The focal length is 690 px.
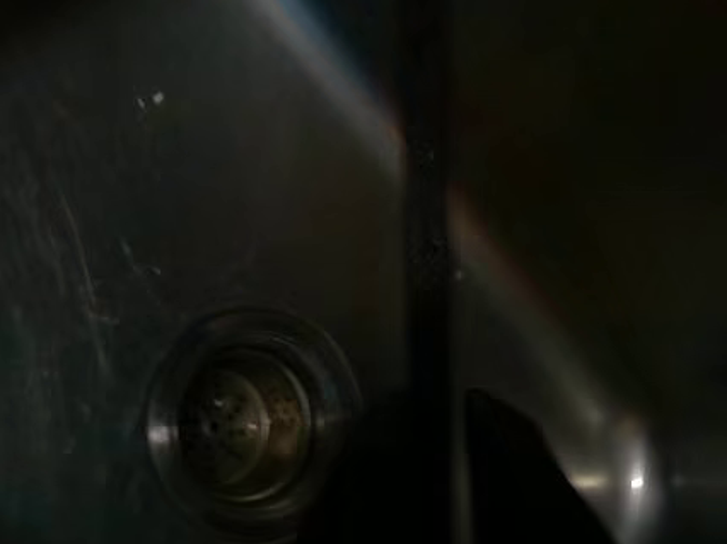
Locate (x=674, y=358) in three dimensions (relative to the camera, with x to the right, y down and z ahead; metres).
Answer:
(0.161, 0.045, 0.352)

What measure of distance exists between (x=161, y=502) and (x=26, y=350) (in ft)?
0.275

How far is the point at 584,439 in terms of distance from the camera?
0.374 metres

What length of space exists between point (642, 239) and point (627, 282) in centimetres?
2.9

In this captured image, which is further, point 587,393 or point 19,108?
point 587,393

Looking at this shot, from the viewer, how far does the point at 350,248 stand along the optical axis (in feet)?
1.084

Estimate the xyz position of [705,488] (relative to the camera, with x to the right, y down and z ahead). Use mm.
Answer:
(183, 116, 359)

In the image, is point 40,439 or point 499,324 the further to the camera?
point 499,324

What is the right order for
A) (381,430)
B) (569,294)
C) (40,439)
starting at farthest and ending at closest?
(569,294), (40,439), (381,430)

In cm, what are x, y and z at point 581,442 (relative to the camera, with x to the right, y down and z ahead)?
(12.0, 9.4, 37.3)

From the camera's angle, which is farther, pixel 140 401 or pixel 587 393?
pixel 587 393

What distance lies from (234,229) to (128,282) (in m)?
0.051

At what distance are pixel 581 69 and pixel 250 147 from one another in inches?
5.73

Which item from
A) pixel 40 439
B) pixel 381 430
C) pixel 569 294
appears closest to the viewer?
pixel 381 430

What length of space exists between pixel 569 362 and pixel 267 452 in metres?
0.171

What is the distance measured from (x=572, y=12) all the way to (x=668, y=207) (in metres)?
0.094

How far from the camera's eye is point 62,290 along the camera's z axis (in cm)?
28.0

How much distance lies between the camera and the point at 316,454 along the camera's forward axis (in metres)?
0.309

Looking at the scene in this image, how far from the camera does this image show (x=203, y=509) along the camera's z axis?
299 mm

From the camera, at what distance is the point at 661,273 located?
1.069ft

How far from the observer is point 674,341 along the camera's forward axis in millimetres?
347

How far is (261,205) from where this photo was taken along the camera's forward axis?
316 mm

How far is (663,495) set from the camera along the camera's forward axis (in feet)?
1.215
